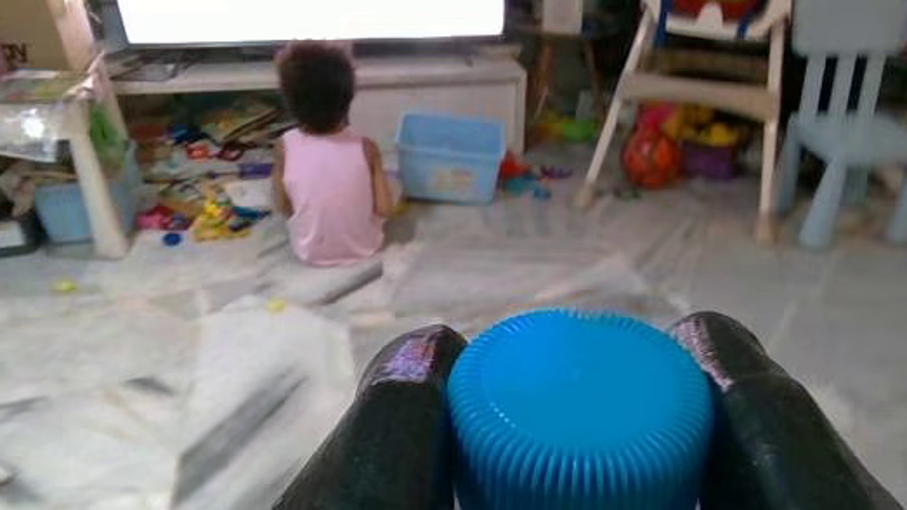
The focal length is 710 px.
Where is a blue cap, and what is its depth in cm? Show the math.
Location: (581, 408)
Edge pixels: (458, 444), (708, 444)
Apparent span = 708 - 458 = 250 px
Real span ≈ 2.5 cm
Depth = focal length × real span / apparent span = 710 × 2.5 / 250 = 7.1 cm
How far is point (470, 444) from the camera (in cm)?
7.1
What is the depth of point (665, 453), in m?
0.068
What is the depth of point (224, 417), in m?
1.254
